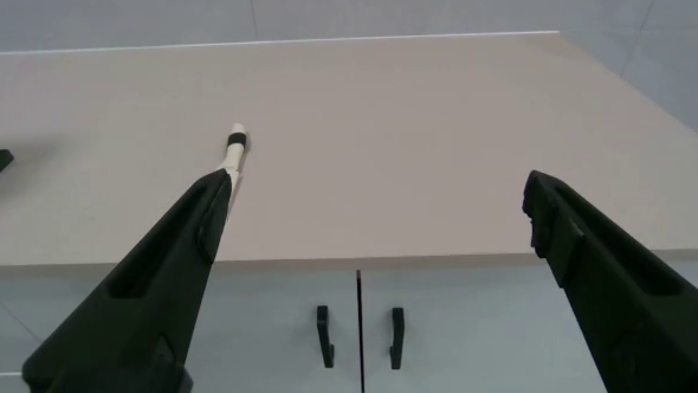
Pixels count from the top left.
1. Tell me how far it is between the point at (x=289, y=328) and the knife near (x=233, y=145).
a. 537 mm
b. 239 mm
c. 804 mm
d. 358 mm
b
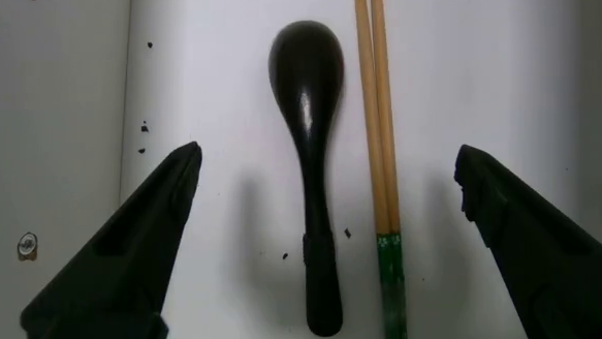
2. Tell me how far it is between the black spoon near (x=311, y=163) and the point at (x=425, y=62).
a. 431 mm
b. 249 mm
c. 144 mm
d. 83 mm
d
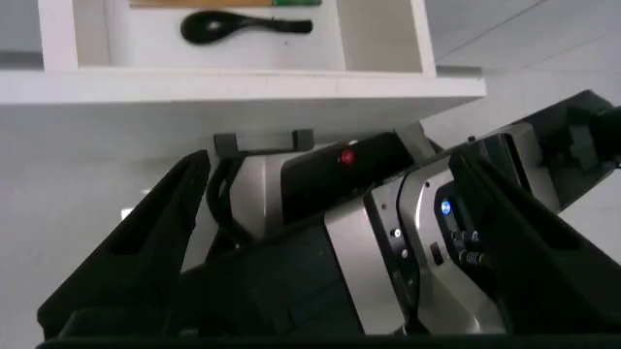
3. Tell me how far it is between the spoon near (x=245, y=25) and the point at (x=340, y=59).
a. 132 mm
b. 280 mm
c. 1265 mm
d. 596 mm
a
